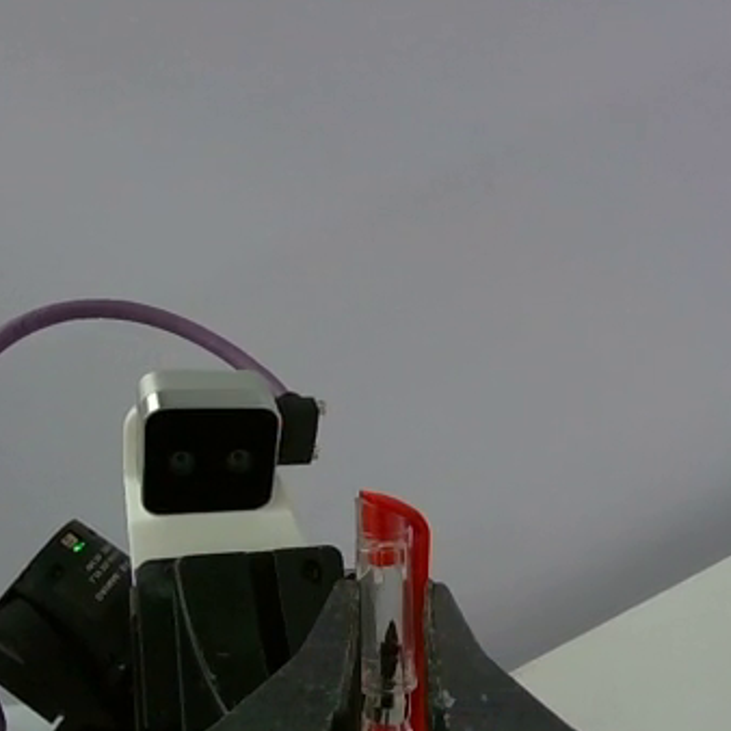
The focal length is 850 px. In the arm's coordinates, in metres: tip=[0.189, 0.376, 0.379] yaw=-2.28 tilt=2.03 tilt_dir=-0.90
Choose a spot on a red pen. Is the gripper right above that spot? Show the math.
Red pen: at (394, 530)
Going straight down, the gripper lands at: (396, 606)
Gap right in the picture ≈ 0.005 m
Gap up in the picture ≈ -0.001 m
Picture right, in the arm's axes = (cos(yaw), sin(yaw)) = (cos(-2.28), sin(-2.28)) = (-0.651, -0.759)
Picture up, in the arm's axes = (-sin(yaw), cos(yaw)) = (0.759, -0.651)
Move = gap right * picture right + gap up * picture up = 0.005 * (-0.651, -0.759) + (-0.001) * (0.759, -0.651) = (-0.004, -0.003) m
Goal = tip + move = (0.189, 0.376) + (-0.004, -0.003) = (0.185, 0.373) m
Length of the move = sqrt((-0.004)^2 + (-0.003)^2) = 0.005 m
Lined up (within 0.02 m)? 0.005 < 0.02, so yes
